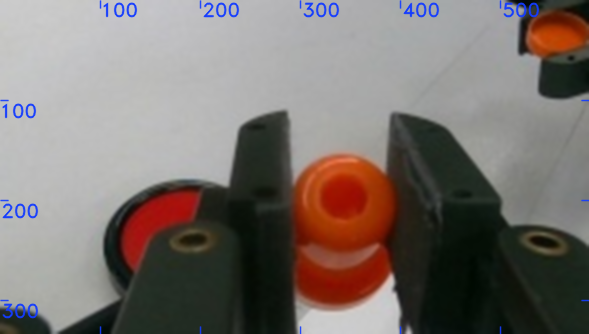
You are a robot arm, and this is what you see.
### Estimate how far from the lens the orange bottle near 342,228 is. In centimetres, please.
about 9.6cm

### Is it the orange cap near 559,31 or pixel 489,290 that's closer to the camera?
pixel 489,290

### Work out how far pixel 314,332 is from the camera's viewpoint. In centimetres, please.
about 21.8cm

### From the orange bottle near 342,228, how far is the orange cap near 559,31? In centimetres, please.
about 21.2cm

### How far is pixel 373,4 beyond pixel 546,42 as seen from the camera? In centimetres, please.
about 18.5cm

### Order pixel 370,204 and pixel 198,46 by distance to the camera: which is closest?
pixel 370,204

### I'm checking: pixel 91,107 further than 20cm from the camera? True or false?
true

